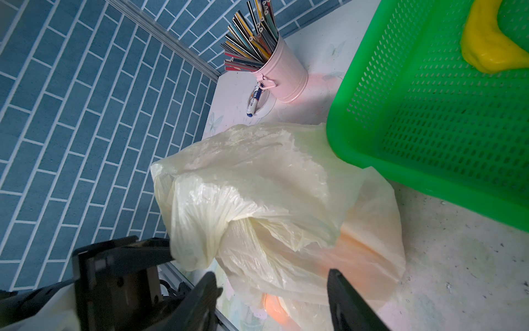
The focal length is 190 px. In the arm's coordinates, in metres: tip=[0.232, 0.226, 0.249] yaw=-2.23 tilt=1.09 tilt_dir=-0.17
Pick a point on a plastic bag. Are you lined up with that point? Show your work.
Plastic bag: at (258, 186)
Where the gripper would land, going straight down: (354, 270)
Gap right in the image ≈ -0.034 m
Gap up in the image ≈ 0.062 m
Image right, in the arm's axes = (cos(yaw), sin(yaw)) = (cos(-2.23), sin(-2.23)) = (-0.612, -0.790)
Image up, in the arm's axes = (-sin(yaw), cos(yaw)) = (0.790, -0.612)
Move = gap right · image right + gap up · image up = -0.034 · (-0.612, -0.790) + 0.062 · (0.790, -0.612) = (0.070, -0.011) m
Target = tip + move = (0.232, 0.226) + (0.070, -0.011) = (0.302, 0.215) m
Distance to move = √(0.070² + (-0.011)²) = 0.071 m
Lined up (within 0.02 m)? 0.071 ≥ 0.02, so no
